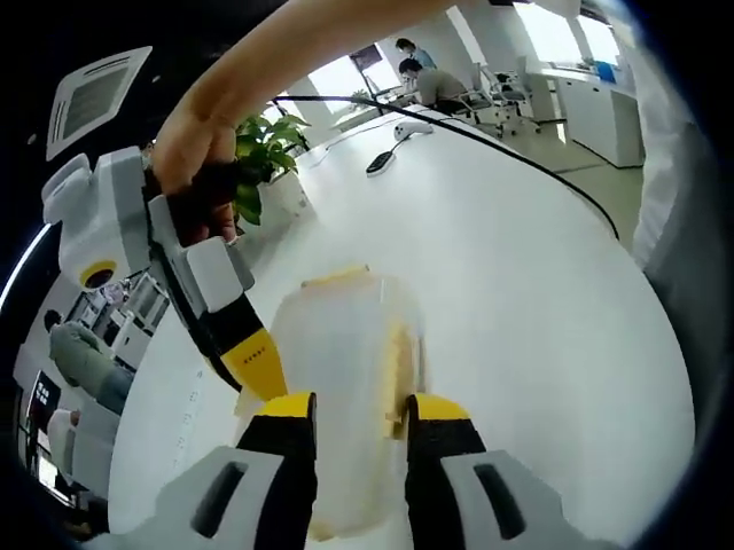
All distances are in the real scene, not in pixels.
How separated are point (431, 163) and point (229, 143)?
1.380 ft

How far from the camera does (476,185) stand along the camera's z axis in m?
0.321

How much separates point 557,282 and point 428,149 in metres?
0.466

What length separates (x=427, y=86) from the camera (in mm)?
2027

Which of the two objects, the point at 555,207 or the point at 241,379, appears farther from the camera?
the point at 555,207

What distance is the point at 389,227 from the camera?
34.4 centimetres

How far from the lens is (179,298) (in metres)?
0.127

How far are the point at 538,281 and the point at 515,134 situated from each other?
113.51 inches

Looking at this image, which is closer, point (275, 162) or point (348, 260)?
point (348, 260)

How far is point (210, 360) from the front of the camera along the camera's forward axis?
0.139 meters

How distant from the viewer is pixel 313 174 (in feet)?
2.709

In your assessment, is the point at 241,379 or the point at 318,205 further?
the point at 318,205

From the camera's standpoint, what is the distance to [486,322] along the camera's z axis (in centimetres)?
18.3

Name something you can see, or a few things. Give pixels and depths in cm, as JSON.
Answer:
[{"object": "white table", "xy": [516, 285], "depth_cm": 18.9}]

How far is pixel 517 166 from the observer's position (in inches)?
12.02

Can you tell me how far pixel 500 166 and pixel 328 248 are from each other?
0.324 m

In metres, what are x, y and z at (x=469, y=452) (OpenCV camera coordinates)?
(0.038, 0.060, 0.065)

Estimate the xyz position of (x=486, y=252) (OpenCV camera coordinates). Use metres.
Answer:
(0.130, -0.032, 0.230)
